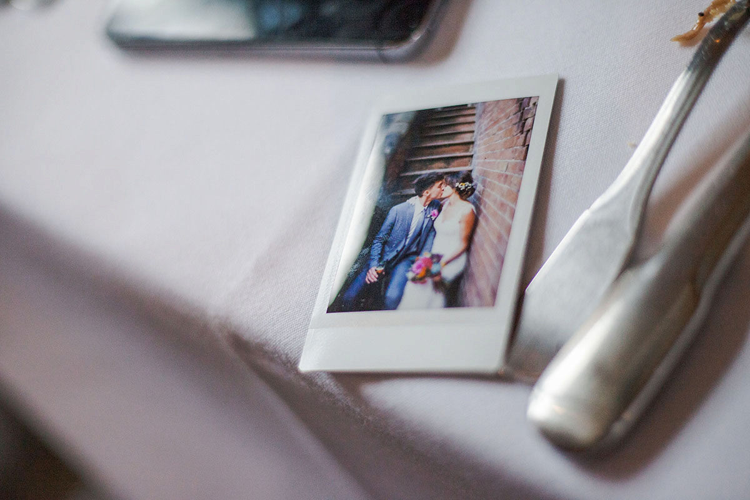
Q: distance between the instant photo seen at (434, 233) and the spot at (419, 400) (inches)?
The distance is about 1.9 in.
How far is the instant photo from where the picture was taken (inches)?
It's roughly 8.4 in from the lens.
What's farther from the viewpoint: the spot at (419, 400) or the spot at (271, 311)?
The spot at (271, 311) sits farther back.
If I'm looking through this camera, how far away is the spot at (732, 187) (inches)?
The depth is 7.2 in.
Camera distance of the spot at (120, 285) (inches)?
Close to 10.0 in.
